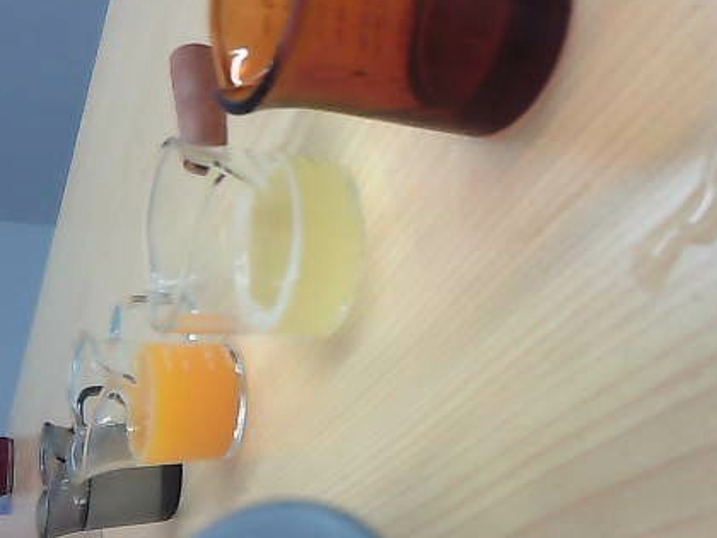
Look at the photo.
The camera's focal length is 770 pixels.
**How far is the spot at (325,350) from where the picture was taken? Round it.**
The spot at (325,350) is at a depth of 26 centimetres.

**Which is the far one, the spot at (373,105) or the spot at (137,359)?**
In this photo, of the spot at (373,105) and the spot at (137,359), the more distant one is the spot at (137,359).

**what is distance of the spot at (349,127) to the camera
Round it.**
The photo places the spot at (349,127) at a depth of 26 centimetres.

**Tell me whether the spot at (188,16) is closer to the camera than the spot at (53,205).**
yes

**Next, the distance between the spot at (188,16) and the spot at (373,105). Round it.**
A string stretched from the spot at (188,16) to the spot at (373,105) would measure 32 centimetres.

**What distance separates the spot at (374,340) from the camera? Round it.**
The spot at (374,340) appears at a camera distance of 23 centimetres.

